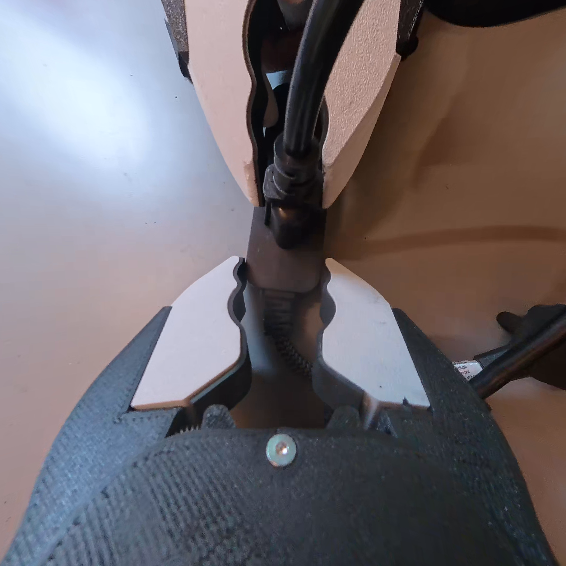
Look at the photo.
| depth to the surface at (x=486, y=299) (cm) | 15 |
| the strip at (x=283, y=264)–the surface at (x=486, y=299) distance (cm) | 12 |
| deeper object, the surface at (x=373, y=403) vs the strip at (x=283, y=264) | strip at (x=283, y=264) |
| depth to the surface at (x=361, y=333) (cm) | 8 |
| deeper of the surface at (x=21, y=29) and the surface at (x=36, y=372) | surface at (x=21, y=29) |
